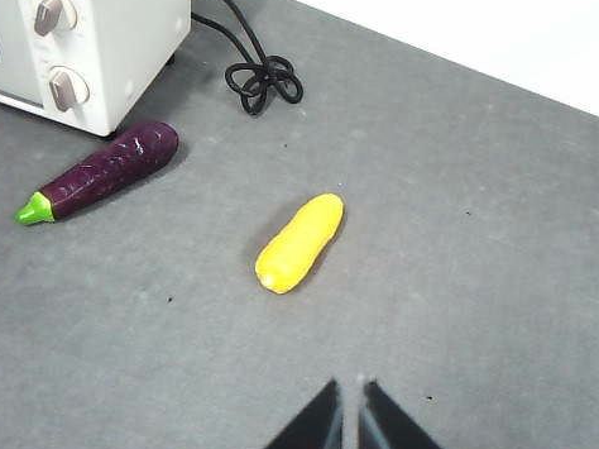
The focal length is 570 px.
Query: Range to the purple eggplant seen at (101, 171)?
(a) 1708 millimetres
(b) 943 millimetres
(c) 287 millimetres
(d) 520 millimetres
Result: (d)
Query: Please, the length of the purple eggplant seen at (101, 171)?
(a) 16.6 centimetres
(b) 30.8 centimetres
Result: (a)
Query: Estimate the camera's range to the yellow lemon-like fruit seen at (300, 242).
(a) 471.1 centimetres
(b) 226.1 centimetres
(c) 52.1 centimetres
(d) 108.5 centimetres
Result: (c)
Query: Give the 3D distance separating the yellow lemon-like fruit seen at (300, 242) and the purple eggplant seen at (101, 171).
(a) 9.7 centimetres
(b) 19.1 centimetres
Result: (b)
